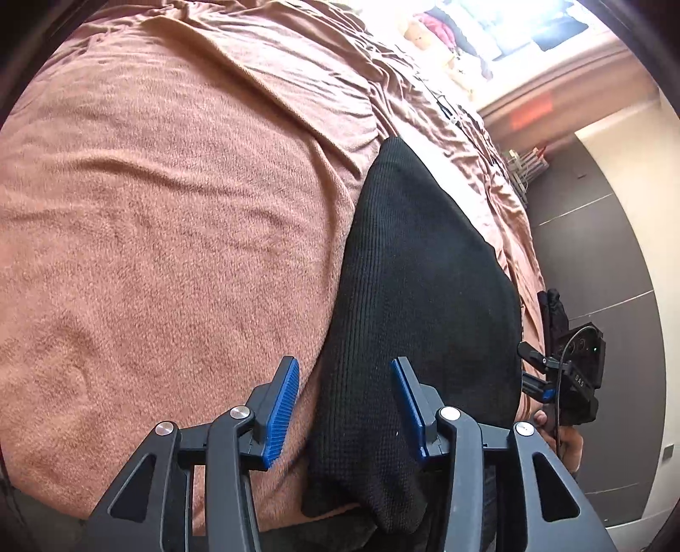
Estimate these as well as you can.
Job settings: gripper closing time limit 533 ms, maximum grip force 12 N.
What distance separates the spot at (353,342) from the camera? roughly 144 millimetres
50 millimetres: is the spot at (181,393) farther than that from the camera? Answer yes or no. yes
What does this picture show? It shows a gripper with blue-padded jaws over a black ribbed cloth item lying on a pink blanket.
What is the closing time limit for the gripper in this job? The gripper closing time limit is 533 ms.
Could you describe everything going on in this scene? A black ribbed piece of fabric lies on a fuzzy pink cover, with a gripper's two blue-tipped jaws in front of it. On the right, a hand holds another dark gripper-like device near a grey panelled surface. Bright light comes in at the top, where some other items are lying.
